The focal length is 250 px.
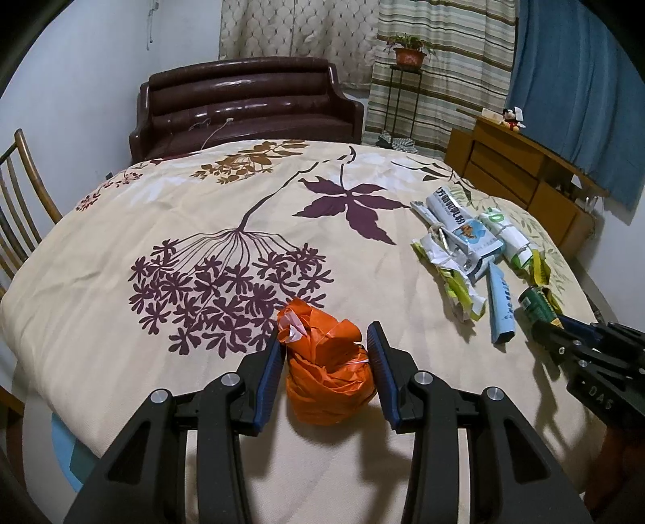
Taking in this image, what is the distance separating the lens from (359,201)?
26.5 centimetres

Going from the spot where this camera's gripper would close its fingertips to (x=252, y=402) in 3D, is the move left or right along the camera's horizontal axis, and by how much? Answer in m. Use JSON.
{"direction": "left", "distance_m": 0.023}

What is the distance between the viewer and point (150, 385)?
0.350 feet

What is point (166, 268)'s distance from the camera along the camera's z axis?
0.17m

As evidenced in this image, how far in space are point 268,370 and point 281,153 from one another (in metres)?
0.43

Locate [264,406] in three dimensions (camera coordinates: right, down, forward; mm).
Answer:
(-20, 44, 70)

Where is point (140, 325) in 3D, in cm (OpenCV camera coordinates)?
(-13.1, 3.8, 13.5)

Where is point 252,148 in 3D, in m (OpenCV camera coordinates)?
(-0.153, -0.255, 0.453)

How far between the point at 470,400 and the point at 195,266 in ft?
0.64

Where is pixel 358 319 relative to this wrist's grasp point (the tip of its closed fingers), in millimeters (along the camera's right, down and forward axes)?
(21, -4, 25)

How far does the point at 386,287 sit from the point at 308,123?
6.515 ft

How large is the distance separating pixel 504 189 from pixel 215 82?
2.50 metres

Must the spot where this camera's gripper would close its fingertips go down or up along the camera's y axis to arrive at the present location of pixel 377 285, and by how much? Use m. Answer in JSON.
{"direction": "up", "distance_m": 0.024}

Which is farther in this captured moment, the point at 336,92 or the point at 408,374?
the point at 336,92

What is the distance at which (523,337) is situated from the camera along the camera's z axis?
148mm

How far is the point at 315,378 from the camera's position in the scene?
0.303 ft

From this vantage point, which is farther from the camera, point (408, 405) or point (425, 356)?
point (425, 356)

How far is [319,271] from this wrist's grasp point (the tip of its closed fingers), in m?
0.06

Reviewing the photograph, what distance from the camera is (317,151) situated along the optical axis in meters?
0.44

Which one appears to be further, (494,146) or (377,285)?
(494,146)

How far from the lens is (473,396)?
6.7 centimetres

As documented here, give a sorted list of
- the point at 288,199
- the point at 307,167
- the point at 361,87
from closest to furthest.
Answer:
the point at 288,199
the point at 307,167
the point at 361,87

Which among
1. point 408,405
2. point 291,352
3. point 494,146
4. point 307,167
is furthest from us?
point 494,146

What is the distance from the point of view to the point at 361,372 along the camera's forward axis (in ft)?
0.32

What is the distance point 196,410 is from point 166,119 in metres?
2.36

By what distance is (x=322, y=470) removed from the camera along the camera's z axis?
3.55 inches

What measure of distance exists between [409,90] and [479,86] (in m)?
0.72
